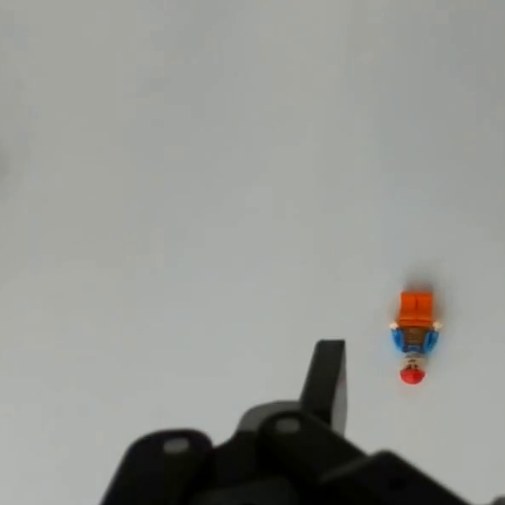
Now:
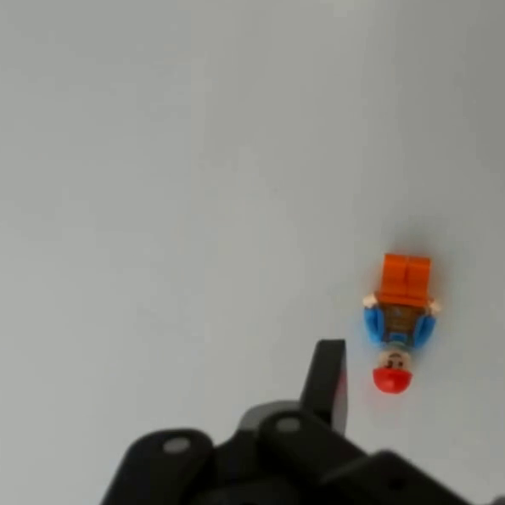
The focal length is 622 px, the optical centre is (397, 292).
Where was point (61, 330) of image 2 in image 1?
[208, 362]
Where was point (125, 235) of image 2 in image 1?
[236, 298]
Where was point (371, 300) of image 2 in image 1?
[394, 325]
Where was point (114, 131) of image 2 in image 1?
[220, 230]
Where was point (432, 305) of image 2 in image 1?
[434, 325]
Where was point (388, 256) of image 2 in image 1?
[403, 294]
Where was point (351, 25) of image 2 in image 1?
[364, 129]
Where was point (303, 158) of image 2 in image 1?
[341, 231]
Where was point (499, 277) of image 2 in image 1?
[482, 297]
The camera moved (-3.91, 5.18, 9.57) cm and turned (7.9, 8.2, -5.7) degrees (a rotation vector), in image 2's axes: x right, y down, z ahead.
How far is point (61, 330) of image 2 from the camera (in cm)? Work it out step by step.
Same point in image 1: (208, 362)
Lens distortion: small
With the camera's turn undone = (208, 362) rotated by (-7.9, -8.2, 5.7) degrees = (88, 432)
Disparity in y = 432 - 330 = 102 px
Pixels from centre = 432 - 292 = 140 px
Depth = (focal length * move down - pixels from centre * move ahead) / disparity = (622 * 5.18 - 140 * 9.57) / 102 = (3221.96 - 1339.8) / 102 = 1882.16 / 102 = 18.5 cm
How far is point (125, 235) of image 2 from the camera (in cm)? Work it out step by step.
Same point in image 1: (236, 298)
Lens distortion: small
With the camera's turn undone = (236, 298) rotated by (-7.9, -8.2, 5.7) degrees = (130, 365)
Disparity in y = 365 - 235 = 130 px
Pixels from centre = 365 - 292 = 73 px
Depth = (focal length * move down - pixels from centre * move ahead) / disparity = (622 * 5.18 - 73 * 9.57) / 130 = (3221.96 - 698.61) / 130 = 2523.35 / 130 = 19.4 cm
